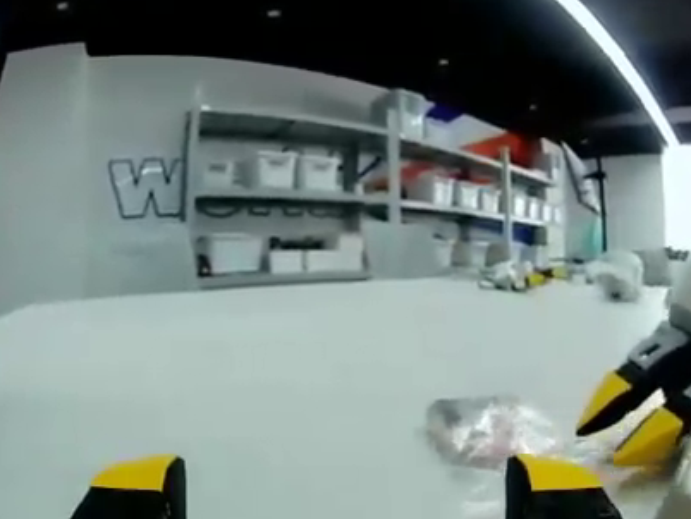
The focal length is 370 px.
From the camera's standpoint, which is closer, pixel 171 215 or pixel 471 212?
pixel 171 215

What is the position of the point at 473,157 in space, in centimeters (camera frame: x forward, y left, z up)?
(342.0, -127.2, 105.0)

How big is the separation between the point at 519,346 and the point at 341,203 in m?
2.67

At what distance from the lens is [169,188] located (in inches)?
101.41

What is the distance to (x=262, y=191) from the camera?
2297mm

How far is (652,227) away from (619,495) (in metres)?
5.60

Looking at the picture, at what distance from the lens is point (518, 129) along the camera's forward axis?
456.8 centimetres

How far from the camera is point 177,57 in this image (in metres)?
2.54

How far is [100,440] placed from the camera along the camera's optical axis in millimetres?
193

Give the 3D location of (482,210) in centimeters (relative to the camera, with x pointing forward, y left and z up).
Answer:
(344.8, -135.2, 51.1)

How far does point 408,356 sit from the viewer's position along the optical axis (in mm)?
424

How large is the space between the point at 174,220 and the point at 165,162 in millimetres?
476

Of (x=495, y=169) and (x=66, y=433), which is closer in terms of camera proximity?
(x=66, y=433)

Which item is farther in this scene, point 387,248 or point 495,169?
point 495,169

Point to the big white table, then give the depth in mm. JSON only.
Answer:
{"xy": [303, 389], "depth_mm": 323}

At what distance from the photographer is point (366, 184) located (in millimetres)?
3424

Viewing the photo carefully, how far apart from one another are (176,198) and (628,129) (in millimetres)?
5568

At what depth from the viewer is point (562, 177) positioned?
434.0 centimetres
